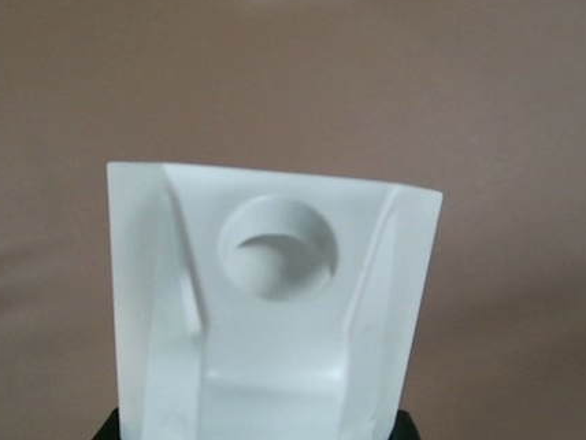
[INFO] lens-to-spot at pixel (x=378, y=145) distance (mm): 576
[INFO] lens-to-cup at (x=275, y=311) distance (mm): 100
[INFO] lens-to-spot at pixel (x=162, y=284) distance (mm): 106
